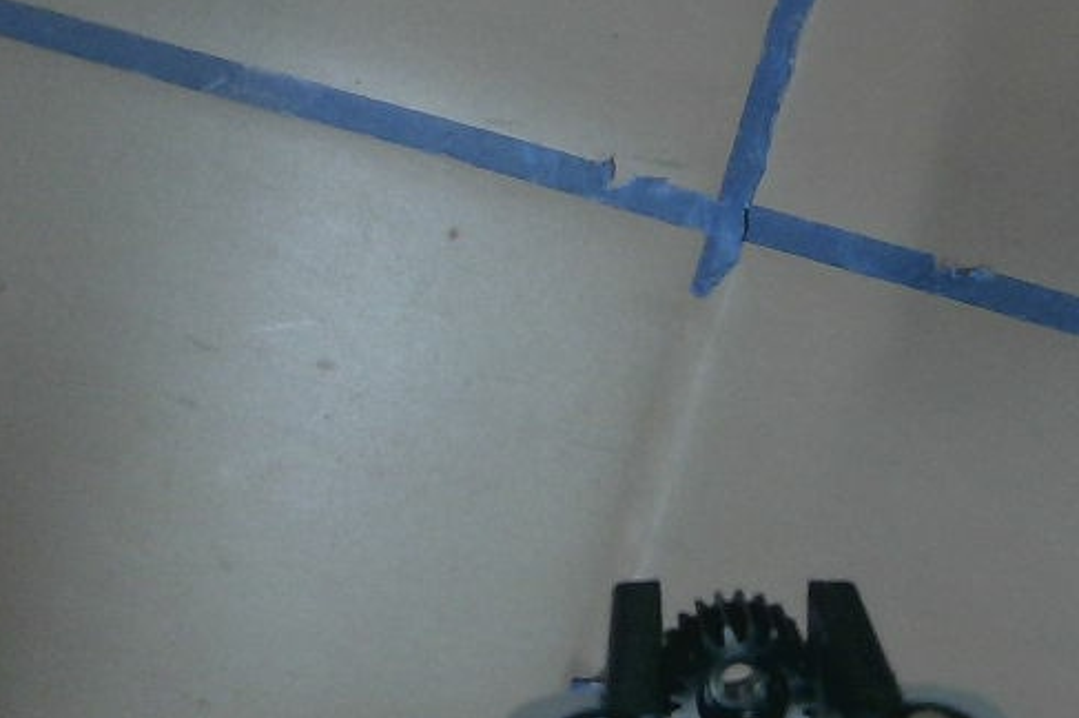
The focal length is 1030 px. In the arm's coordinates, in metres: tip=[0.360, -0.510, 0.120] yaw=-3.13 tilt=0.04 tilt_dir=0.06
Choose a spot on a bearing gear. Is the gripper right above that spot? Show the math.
Bearing gear: at (734, 654)
Spot straight below the gripper: (733, 648)
Offset right in the image ≈ 0.000 m
Offset up in the image ≈ 0.007 m
Image right, in the arm's axes = (cos(yaw), sin(yaw)) = (cos(-3.13), sin(-3.13)) = (-1.000, -0.012)
Image up, in the arm's axes = (-sin(yaw), cos(yaw)) = (0.012, -1.000)
Move = offset right × image right + offset up × image up = 0.000 × (-1.000, -0.012) + 0.007 × (0.012, -1.000) = (0.000, -0.007) m
New position = tip + move = (0.360, -0.510) + (0.000, -0.007) = (0.360, -0.517) m
Distance to move = √(0.000² + (-0.007)²) = 0.007 m
Lined up (within 0.02 m)? 0.007 < 0.02, so yes
